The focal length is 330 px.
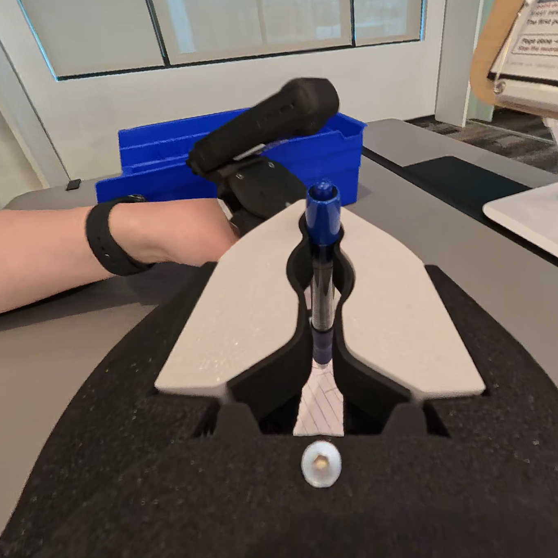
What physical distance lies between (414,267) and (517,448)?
0.05m

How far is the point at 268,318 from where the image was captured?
8.0cm

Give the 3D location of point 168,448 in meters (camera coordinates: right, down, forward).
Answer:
(-0.017, 0.026, 0.060)

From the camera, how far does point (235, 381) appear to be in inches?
2.68

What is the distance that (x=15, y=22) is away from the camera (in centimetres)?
204.9

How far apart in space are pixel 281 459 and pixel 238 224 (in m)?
0.19

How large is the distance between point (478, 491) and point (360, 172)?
503 millimetres

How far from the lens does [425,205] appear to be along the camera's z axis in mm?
388

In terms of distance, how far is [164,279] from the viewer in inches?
14.02

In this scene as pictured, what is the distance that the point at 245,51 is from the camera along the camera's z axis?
2.46 m

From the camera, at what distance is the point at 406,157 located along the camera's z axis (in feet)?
1.69

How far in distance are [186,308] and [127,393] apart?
0.070 ft

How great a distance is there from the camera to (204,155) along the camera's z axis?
0.24m

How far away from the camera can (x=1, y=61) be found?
2.04 m

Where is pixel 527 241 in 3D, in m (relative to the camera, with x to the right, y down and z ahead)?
(0.256, -0.039, 0.304)

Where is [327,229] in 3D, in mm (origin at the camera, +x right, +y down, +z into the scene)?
(16, -16, 100)
